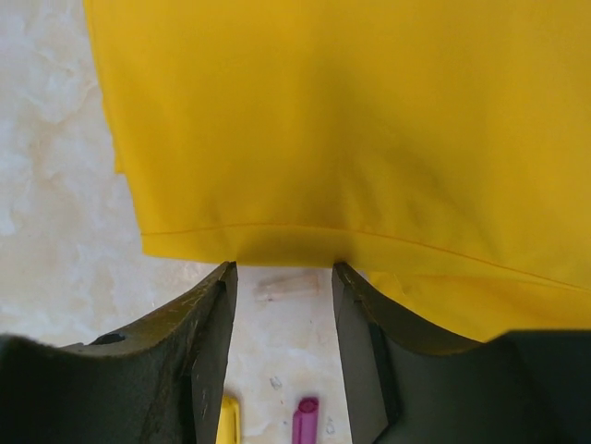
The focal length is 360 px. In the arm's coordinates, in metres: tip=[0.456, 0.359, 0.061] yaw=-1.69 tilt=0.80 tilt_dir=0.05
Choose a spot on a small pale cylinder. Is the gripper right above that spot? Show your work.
Small pale cylinder: pixel (285, 284)
Where the gripper would land: (290, 268)
Offset right in the picture ≈ -0.006 m
Offset up in the picture ≈ -0.014 m
Picture right, in the arm's axes = (cos(yaw), sin(yaw)) = (cos(-1.69), sin(-1.69)) = (-0.119, -0.993)
Picture up, in the arm's axes = (-sin(yaw), cos(yaw)) = (0.993, -0.119)
Move = offset right · picture right + offset up · picture up = -0.006 · (-0.119, -0.993) + (-0.014) · (0.993, -0.119) = (-0.013, 0.008) m
Target = tip + move = (0.456, 0.359) + (-0.013, 0.008) = (0.443, 0.367) m
Length of the move = √((-0.013)² + 0.008²) = 0.015 m
Lined up (within 0.02 m)? 0.015 < 0.02, so yes
